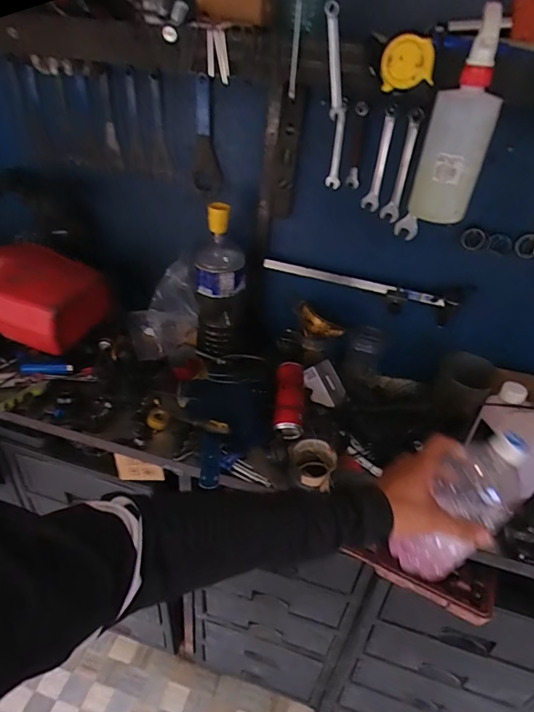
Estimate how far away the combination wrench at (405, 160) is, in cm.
77.9
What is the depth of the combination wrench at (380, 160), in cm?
78.5
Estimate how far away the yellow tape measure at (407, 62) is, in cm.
51.3
